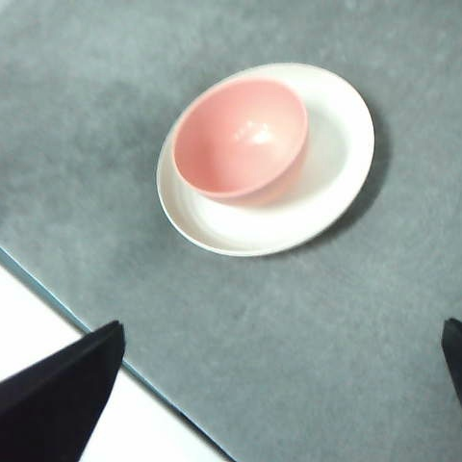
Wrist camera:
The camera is 324 millimetres above the table.
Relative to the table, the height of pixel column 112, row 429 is 0 millimetres.
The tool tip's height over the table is 205 millimetres.
